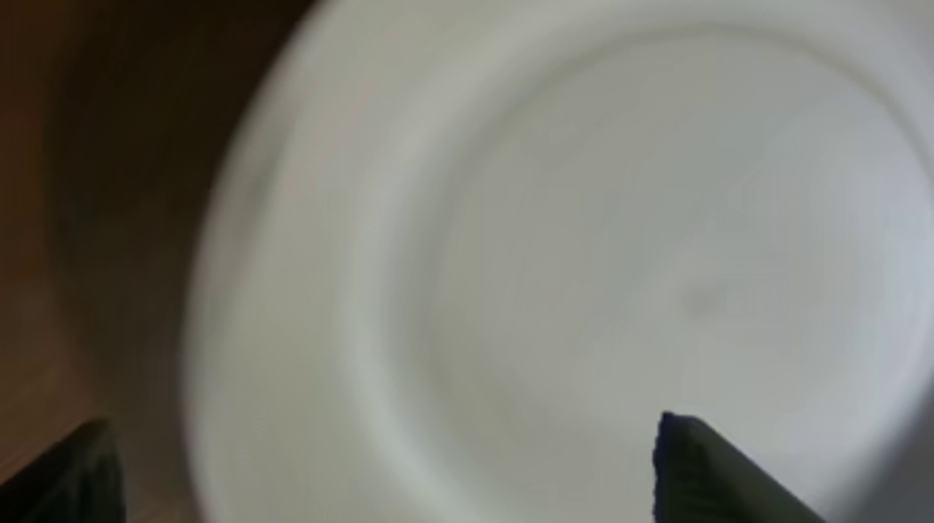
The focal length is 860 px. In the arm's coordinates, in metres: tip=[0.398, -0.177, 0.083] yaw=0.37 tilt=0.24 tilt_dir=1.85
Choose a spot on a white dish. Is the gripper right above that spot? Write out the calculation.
White dish: at (680, 90)
Going straight down, the gripper lands at: (363, 240)
Offset right in the picture ≈ 0.065 m
Offset up in the picture ≈ 0.033 m
Picture right, in the arm's axes = (cos(yaw), sin(yaw)) = (cos(0.37), sin(0.37)) = (0.932, 0.362)
Picture up, in the arm's axes = (-sin(yaw), cos(yaw)) = (-0.362, 0.932)
Move = offset right * picture right + offset up * picture up = 0.065 * (0.932, 0.362) + 0.033 * (-0.362, 0.932) = (0.049, 0.054) m
Target = tip + move = (0.398, -0.177) + (0.049, 0.054) = (0.447, -0.123) m
Length of the move = sqrt(0.049^2 + 0.054^2) = 0.073 m
Lined up (within 0.02 m)? 0.073 >= 0.02, so no
